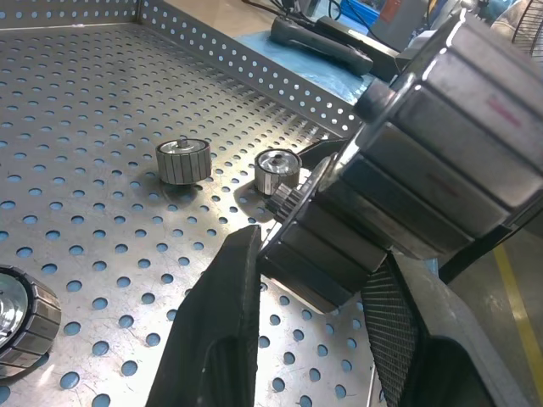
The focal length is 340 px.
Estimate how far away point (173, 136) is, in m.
0.264
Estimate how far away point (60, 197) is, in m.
0.184
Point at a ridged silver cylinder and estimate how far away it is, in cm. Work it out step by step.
Pixel: (183, 158)
Edge pixels: (157, 161), (210, 161)
Apparent size = 210 - 157 = 53 px
Actual size ≈ 3.3 cm
Distance from the camera = focal length · actual size / apparent size = 340 · 3.3 / 53 = 21.2 cm
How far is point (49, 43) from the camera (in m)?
0.304
